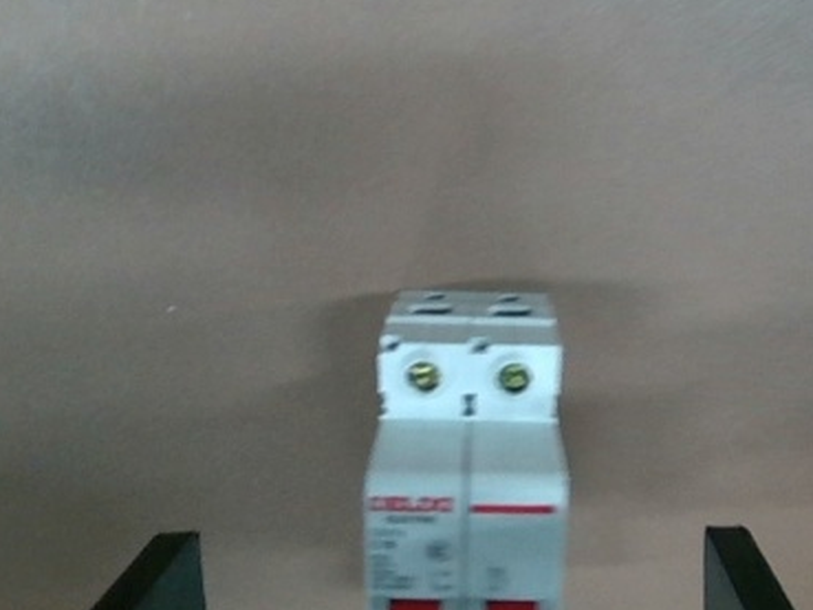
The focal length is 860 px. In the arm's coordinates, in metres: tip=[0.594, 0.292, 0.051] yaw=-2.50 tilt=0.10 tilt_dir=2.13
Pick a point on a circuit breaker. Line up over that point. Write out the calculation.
Circuit breaker: at (468, 474)
Going straight down, the gripper lands at: (453, 544)
Gap right in the image ~ 0.004 m
Gap up in the image ~ 0.018 m
Image right, in the arm's axes = (cos(yaw), sin(yaw)) = (cos(-2.50), sin(-2.50)) = (-0.801, -0.598)
Image up, in the arm's axes = (-sin(yaw), cos(yaw)) = (0.598, -0.801)
Move = gap right * image right + gap up * image up = 0.004 * (-0.801, -0.598) + 0.018 * (0.598, -0.801) = (0.008, -0.017) m
Target = tip + move = (0.594, 0.292) + (0.008, -0.017) = (0.602, 0.275) m
Distance to move = sqrt(0.008**2 + (-0.017)**2) = 0.019 m
Already lined up (within 0.02 m)? 0.019 < 0.02, so yes
